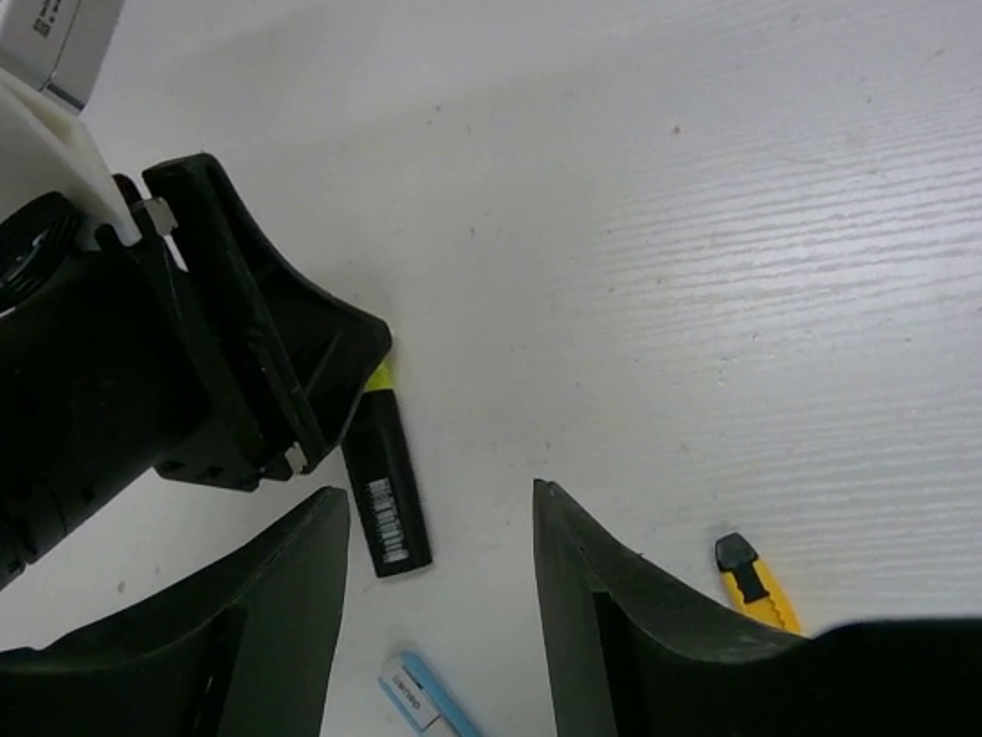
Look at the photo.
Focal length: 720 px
For alignment with the yellow marker at (759, 599), what lateral step should the arm take in cm? Return JSON. Count left as positive. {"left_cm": -10.3}
Is the yellow marker at (759, 599) beyond where the jaws end up after a 4 centimetres advance along their pointing direction? Return JSON. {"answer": false}
